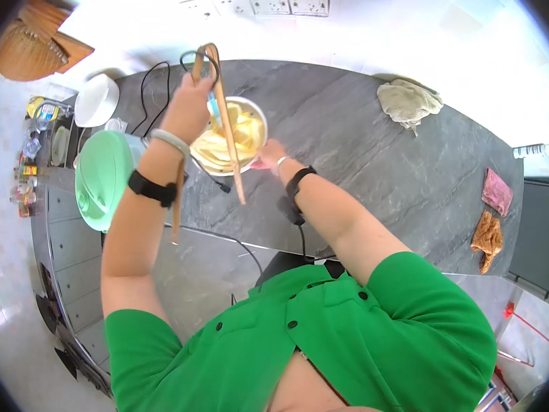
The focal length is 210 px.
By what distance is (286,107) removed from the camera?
596 mm

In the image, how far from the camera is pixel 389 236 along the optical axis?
251 mm

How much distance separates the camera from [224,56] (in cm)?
60.1

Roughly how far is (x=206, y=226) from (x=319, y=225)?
0.420 meters

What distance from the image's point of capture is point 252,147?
574 mm

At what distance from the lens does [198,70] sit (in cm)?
30.1

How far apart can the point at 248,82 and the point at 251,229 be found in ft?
1.561

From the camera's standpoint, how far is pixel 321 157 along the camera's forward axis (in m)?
0.593

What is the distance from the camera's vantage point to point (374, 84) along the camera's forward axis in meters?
0.549

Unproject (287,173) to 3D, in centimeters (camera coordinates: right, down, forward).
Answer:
(2.8, -6.7, 43.2)

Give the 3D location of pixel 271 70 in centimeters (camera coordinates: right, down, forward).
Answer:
(-1.0, -44.1, 58.5)

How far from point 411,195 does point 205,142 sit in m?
0.634

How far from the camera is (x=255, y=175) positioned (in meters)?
0.623

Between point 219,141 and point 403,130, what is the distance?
56.4 cm

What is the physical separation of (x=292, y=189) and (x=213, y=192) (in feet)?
1.056

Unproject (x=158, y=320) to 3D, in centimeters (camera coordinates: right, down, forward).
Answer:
(-13.9, 13.7, 19.8)

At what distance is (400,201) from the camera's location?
57.0 cm

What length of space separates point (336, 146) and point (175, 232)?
48.9 centimetres
